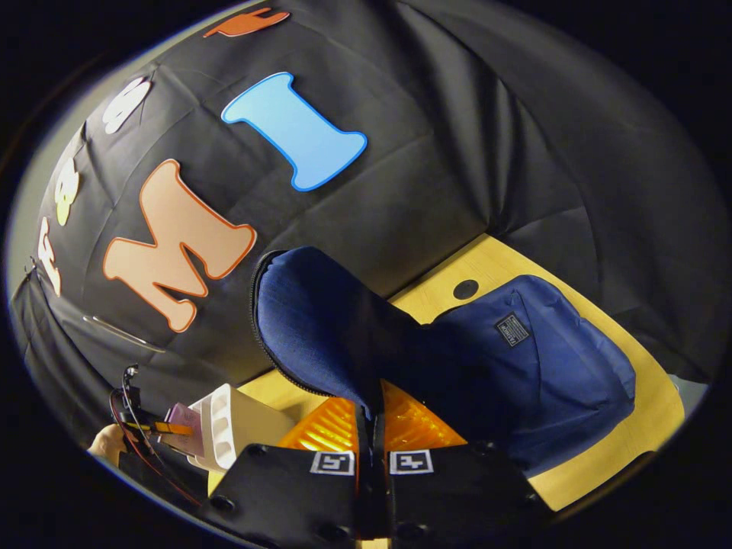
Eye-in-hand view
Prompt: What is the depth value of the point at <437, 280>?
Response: ~20.4 inches

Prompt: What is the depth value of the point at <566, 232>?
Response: ~17.2 inches

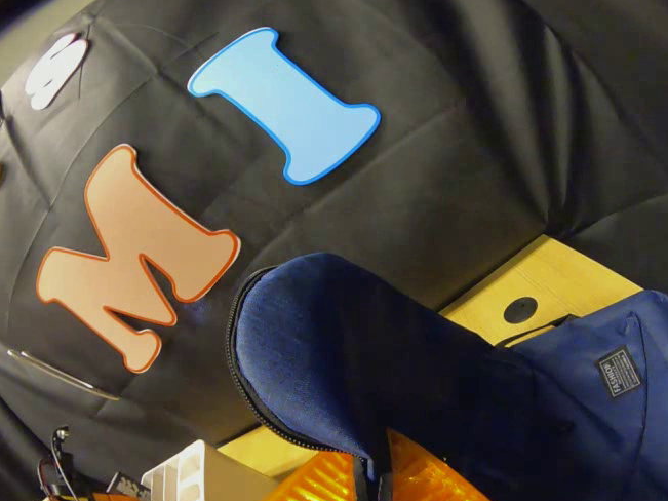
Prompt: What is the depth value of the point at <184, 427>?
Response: ~24.1 inches

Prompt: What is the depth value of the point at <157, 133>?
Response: ~16.4 inches

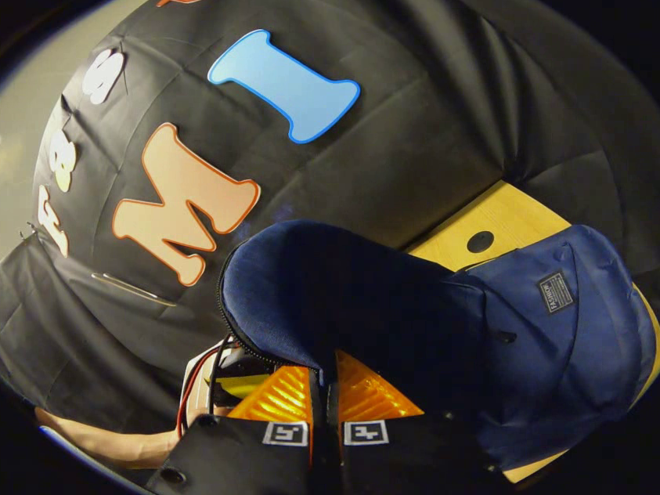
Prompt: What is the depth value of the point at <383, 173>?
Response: ~16.8 inches

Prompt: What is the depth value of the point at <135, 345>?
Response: ~32.4 inches

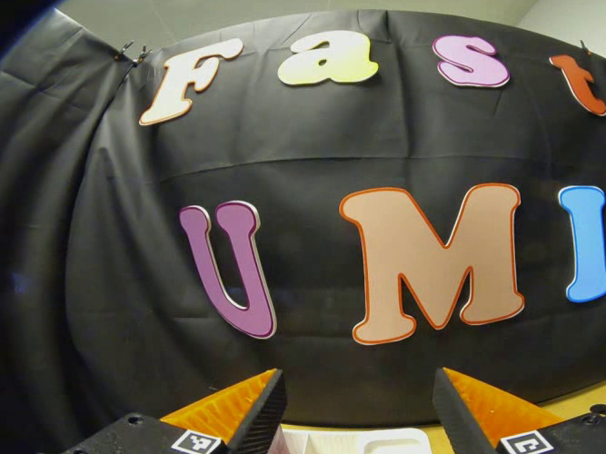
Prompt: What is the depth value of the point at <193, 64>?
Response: ~25.6 inches

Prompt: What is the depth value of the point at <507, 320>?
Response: ~17.0 inches

